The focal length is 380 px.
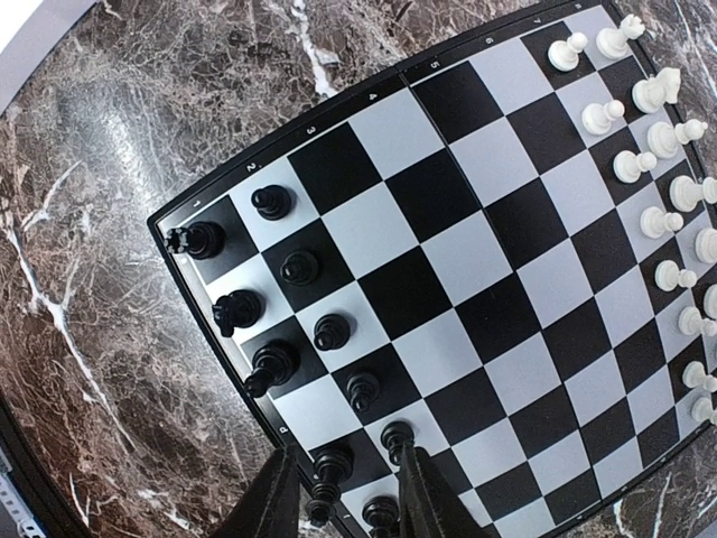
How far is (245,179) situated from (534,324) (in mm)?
148

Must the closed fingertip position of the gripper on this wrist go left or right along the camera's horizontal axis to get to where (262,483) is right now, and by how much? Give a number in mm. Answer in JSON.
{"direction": "left", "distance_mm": 19}

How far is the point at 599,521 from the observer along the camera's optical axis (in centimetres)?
18.6

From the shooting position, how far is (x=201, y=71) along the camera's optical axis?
0.180m

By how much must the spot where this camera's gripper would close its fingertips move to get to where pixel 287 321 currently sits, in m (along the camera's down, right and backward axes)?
(-0.029, -0.028, -0.077)

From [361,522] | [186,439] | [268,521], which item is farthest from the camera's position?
[186,439]

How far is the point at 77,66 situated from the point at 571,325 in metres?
0.328

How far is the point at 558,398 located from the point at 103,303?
0.256 metres

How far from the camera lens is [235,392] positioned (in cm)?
19.4

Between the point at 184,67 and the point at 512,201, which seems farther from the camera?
the point at 184,67

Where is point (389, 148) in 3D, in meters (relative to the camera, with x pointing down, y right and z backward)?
(-0.053, 0.018, -0.161)

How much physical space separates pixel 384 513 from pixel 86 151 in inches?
10.41

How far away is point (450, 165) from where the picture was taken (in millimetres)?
159

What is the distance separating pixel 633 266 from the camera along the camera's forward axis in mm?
155

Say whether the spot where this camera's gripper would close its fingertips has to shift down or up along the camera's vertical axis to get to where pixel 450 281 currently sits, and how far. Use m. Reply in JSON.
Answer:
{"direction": "up", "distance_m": 0.047}

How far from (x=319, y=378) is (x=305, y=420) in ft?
0.079

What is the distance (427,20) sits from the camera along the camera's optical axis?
169 millimetres

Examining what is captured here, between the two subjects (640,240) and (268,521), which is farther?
(640,240)

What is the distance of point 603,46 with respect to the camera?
0.468 feet

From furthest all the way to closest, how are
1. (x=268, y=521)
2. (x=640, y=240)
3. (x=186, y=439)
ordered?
(x=186, y=439), (x=640, y=240), (x=268, y=521)

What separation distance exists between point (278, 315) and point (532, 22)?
0.627 feet

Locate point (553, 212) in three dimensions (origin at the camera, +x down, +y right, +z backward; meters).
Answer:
(-0.026, 0.094, -0.157)

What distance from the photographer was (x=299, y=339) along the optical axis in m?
0.171

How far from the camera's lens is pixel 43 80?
0.618 ft

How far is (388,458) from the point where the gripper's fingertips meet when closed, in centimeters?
9.2

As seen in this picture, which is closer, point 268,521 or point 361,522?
point 268,521

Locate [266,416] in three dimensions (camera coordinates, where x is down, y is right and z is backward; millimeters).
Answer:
(72, -40, -176)
